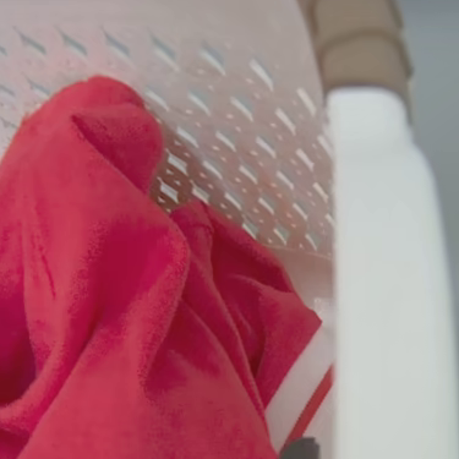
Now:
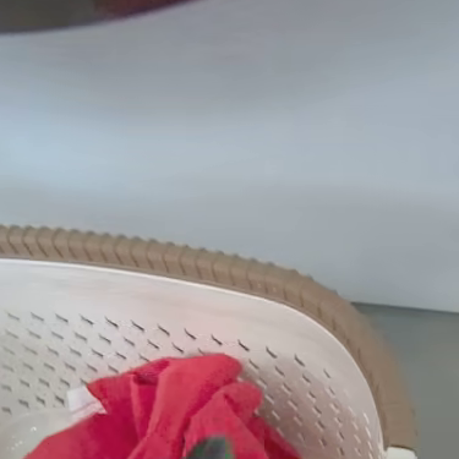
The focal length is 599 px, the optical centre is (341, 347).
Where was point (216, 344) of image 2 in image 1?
[78, 53]
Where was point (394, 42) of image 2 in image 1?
out of view
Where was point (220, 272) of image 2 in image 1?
out of view
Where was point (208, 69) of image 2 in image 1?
out of view
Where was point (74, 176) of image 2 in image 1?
out of view
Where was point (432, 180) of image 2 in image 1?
out of view
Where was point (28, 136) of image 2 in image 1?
out of view
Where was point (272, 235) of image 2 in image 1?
out of view
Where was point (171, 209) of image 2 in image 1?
out of view
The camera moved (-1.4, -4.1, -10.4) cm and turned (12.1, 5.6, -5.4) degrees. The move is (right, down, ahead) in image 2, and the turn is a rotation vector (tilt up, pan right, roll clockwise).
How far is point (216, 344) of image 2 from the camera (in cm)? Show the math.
Match in image 1: (78, 53)
Lens distortion: small
Corrected for the turn = (78, 53) rotated by (-12.1, -5.6, 5.4) degrees = (52, 163)
Parallax in y = 163 - 344 = -181 px
Pixels from centre = 163 - 347 = -184 px
Depth = (focal length · move down - pixels from centre · move ahead) / parallax = (599 · (-4.1) - (-184) · (-10.4)) / (-181) = (-2455.9 - 1913.6) / (-181) = -4369.5 / (-181) = 24.1 cm
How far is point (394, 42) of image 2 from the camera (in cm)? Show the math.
Match in image 1: out of view, so can't triangulate
Estimated depth ≈ 15.9 cm
